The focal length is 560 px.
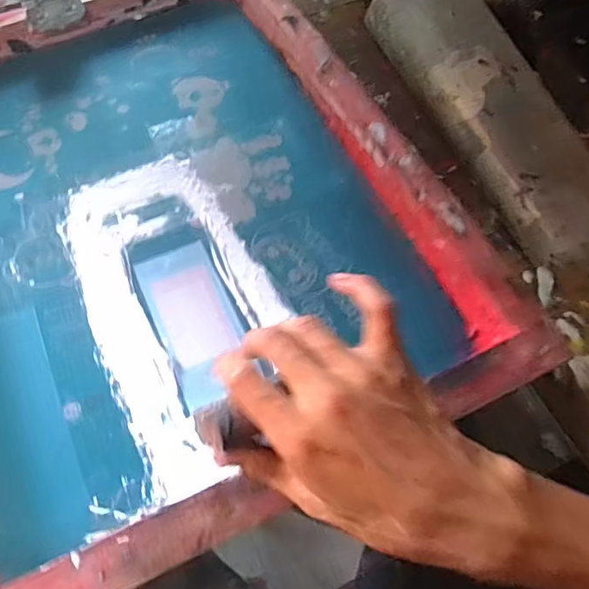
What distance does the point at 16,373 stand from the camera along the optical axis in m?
0.41

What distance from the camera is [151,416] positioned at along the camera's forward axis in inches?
16.38

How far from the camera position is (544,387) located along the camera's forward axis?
0.53m

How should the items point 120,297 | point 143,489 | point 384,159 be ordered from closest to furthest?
point 143,489, point 120,297, point 384,159

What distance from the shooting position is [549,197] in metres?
0.53

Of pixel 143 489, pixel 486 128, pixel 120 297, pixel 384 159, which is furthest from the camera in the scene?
pixel 486 128

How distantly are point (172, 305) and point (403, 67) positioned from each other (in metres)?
0.36

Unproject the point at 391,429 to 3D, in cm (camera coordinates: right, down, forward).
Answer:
(4.3, 6.2, 29.4)

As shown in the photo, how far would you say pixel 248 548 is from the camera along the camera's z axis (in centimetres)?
67.4

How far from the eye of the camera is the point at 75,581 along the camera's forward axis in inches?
13.11

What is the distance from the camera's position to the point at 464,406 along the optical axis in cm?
41.4

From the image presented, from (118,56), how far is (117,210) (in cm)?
20.9

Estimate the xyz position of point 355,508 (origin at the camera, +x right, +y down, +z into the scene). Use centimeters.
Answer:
(2.5, 9.8, 29.1)

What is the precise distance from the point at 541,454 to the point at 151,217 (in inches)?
14.66

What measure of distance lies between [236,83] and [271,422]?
0.39 meters

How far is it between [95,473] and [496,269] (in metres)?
0.33

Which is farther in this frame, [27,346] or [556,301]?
[556,301]

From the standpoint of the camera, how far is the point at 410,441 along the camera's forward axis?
0.965 feet

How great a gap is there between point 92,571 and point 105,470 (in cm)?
7.2

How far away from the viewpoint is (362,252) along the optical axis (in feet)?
1.60

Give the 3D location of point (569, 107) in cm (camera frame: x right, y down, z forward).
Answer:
(30.2, -21.4, 65.9)

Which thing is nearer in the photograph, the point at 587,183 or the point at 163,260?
the point at 163,260

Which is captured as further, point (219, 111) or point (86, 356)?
point (219, 111)
